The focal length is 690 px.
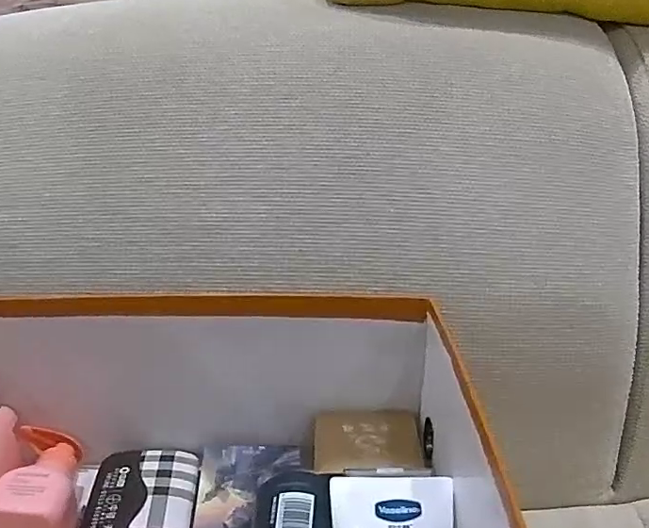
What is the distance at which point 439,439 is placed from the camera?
0.341m

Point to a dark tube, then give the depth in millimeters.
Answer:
(295,521), 302 millimeters

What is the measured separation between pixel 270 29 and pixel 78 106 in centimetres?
12.0

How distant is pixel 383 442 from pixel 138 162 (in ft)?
0.672

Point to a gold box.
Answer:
[365,438]

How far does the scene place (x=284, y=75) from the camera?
1.356ft

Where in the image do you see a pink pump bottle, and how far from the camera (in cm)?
(33, 507), 31.6 cm

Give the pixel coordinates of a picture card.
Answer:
(238, 503)

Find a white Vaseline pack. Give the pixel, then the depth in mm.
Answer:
(391, 526), 299 mm

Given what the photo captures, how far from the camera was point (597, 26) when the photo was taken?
17.66 inches

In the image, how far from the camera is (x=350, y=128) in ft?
1.350

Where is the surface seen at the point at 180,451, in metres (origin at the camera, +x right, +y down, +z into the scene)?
(-0.082, 0.106, 0.404)

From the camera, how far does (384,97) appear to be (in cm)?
41.4

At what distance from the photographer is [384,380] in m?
0.396

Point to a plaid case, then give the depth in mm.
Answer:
(148,519), 340 mm

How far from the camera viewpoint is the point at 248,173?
0.407 m

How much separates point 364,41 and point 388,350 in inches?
7.15

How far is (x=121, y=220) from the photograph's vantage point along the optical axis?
0.403m

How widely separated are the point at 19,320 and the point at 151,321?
76 mm

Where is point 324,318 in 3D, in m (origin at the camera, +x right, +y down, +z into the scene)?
(0.000, 0.028, 0.388)
